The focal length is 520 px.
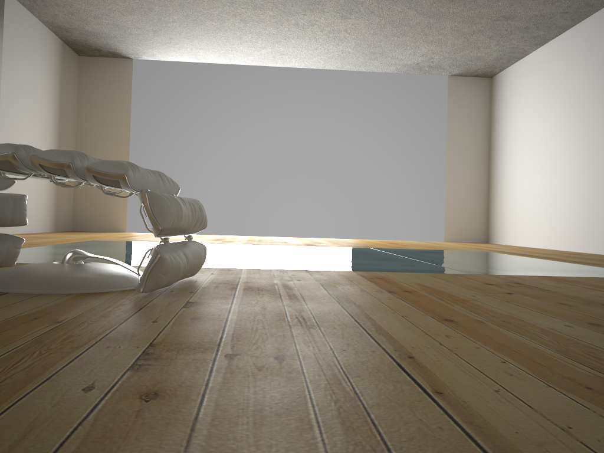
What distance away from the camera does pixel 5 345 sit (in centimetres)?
89

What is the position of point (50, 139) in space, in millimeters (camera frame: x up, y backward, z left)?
(878, -6439, 3098)

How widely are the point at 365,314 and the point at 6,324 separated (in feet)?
2.63

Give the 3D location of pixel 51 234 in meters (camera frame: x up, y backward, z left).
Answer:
(-0.26, -5.80, 2.78)

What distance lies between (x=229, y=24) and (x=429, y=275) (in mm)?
4523

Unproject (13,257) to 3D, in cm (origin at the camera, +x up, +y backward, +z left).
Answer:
(-18, -202, 111)

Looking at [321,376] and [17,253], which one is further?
[17,253]

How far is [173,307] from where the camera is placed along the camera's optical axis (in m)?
1.33

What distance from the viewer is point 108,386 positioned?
0.70 m

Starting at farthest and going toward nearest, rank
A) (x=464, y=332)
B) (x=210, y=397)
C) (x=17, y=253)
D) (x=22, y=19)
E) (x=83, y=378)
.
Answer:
1. (x=22, y=19)
2. (x=17, y=253)
3. (x=464, y=332)
4. (x=83, y=378)
5. (x=210, y=397)

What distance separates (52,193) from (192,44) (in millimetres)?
2582

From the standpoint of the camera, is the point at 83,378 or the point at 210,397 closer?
the point at 210,397

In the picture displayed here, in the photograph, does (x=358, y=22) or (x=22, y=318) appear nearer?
(x=22, y=318)

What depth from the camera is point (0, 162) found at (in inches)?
59.2

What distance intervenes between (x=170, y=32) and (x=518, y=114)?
4.55 m

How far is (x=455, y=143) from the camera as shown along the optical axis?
770 centimetres

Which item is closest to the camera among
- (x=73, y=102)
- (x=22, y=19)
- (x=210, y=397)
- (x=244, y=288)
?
(x=210, y=397)

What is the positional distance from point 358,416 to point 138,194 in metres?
1.07

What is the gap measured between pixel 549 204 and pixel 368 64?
3023 millimetres

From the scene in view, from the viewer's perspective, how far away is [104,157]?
732 cm

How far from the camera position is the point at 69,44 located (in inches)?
269

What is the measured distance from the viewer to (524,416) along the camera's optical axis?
0.63m

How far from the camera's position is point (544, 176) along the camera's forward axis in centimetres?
619
